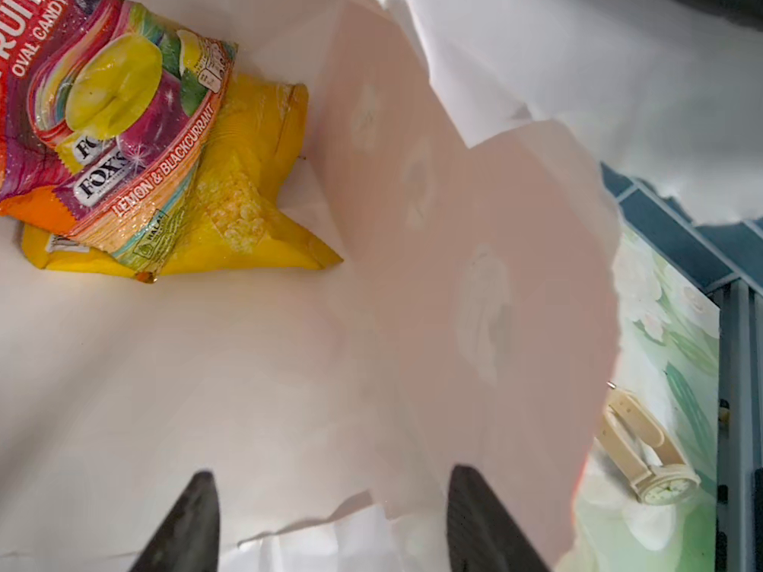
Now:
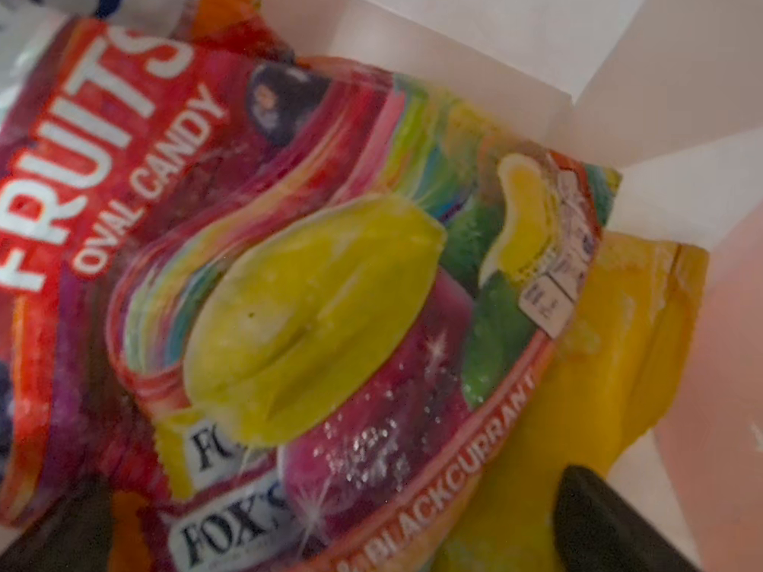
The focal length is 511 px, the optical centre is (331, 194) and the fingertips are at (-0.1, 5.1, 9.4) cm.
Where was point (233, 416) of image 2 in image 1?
[93, 129]
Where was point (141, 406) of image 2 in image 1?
[48, 143]
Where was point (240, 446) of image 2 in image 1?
[99, 140]
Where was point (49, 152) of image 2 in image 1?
[3, 18]
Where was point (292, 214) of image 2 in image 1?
[98, 44]
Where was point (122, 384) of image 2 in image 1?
[37, 134]
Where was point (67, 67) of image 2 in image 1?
out of view
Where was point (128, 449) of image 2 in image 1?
[45, 163]
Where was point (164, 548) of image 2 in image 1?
[72, 196]
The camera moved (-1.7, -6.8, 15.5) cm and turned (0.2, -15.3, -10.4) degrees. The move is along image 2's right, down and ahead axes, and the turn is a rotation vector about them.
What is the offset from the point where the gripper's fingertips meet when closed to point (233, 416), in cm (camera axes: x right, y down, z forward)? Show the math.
In image 1: (93, 129)
Lens distortion: small, but non-square pixels can throw off triangulation
Depth by eye ≈ 8.7 cm
Right of the camera ≈ -1.6 cm
Down from the camera ≈ 3.5 cm
From the fingertips = (right, down, depth) − fingertips = (-1.6, 3.5, 8.7) − (-0.1, 5.1, 9.4) = (-1.5, -1.6, -0.7) cm
Would closing now pinch that exact spot? maybe
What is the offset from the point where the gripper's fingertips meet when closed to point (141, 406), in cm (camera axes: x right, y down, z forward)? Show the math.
In image 1: (48, 143)
Lens distortion: small, but non-square pixels can throw off triangulation
Depth by eye ≈ 8.7 cm
Right of the camera ≈ -3.2 cm
Down from the camera ≈ 3.3 cm
From the fingertips = (right, down, depth) − fingertips = (-3.2, 3.3, 8.7) − (-0.1, 5.1, 9.4) = (-3.1, -1.8, -0.7) cm
Would closing now pinch that exact spot? no
